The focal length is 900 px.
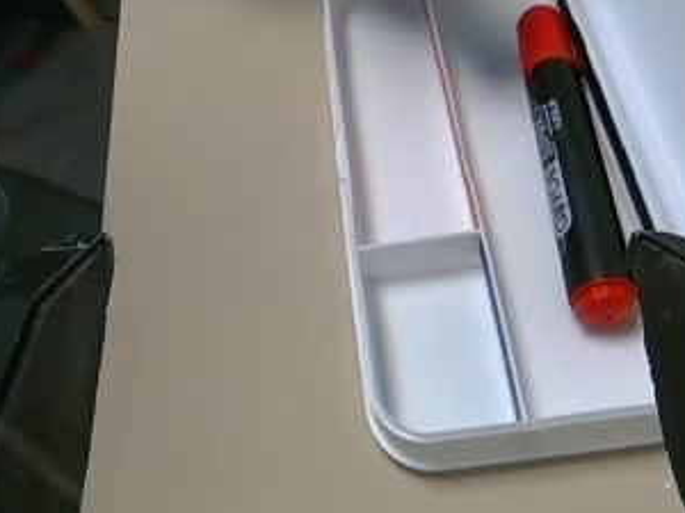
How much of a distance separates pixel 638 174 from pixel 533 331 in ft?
0.189

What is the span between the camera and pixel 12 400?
0.085 metres

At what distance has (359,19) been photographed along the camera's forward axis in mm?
335

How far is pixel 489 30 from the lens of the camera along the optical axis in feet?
1.046

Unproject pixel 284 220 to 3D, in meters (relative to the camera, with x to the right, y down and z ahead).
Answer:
(-0.019, -0.012, 0.282)

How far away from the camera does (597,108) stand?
28.5 cm

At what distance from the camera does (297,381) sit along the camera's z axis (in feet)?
0.812

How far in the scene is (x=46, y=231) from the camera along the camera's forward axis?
51.0 centimetres

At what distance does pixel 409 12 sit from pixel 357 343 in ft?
0.466

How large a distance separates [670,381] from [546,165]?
0.164 metres

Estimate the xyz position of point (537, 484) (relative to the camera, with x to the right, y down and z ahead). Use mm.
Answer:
(47, 55, 222)

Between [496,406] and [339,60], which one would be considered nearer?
[496,406]

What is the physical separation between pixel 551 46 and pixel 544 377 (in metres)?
0.115

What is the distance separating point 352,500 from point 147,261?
0.335 feet

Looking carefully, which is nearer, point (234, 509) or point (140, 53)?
point (234, 509)

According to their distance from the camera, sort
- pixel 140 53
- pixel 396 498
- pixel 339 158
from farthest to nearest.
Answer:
pixel 140 53 > pixel 339 158 > pixel 396 498

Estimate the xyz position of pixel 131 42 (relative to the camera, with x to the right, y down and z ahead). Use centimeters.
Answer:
(-8.2, -8.4, 34.4)

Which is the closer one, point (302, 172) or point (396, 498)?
point (396, 498)

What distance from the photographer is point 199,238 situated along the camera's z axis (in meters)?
0.282

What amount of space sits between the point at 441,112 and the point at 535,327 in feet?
0.288

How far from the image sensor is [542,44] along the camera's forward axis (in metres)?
0.293

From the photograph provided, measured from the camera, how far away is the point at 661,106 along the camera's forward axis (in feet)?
0.872

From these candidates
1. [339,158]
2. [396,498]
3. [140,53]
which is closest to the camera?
[396,498]
